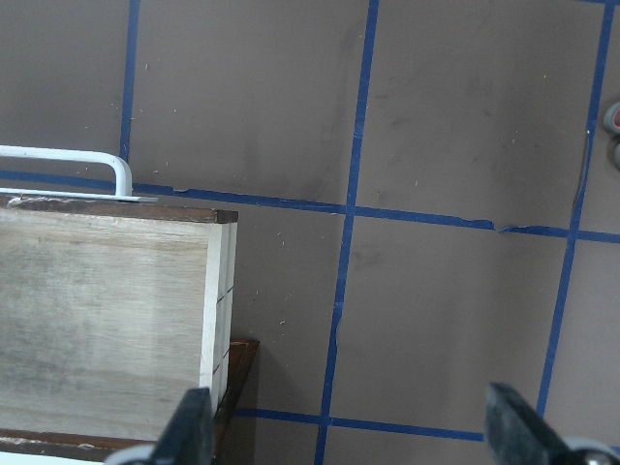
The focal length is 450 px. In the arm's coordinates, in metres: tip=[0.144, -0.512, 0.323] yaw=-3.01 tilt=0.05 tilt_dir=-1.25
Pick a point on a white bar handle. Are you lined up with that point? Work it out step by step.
White bar handle: pixel (7, 150)
Going straight down, the gripper lands at: (329, 271)
Offset right in the picture ≈ -0.232 m
Offset up in the picture ≈ 0.114 m
Picture right, in the arm's axes = (cos(yaw), sin(yaw)) = (cos(-3.01), sin(-3.01)) = (-0.991, -0.131)
Picture up, in the arm's axes = (-sin(yaw), cos(yaw)) = (0.131, -0.991)
Move = offset right · picture right + offset up · picture up = -0.232 · (-0.991, -0.131) + 0.114 · (0.131, -0.991) = (0.245, -0.083) m
New position = tip + move = (0.144, -0.512) + (0.245, -0.083) = (0.389, -0.595) m
Length of the move = √(0.245² + (-0.083)²) = 0.259 m
Lined up (within 0.02 m)? 0.259 ≥ 0.02, so no
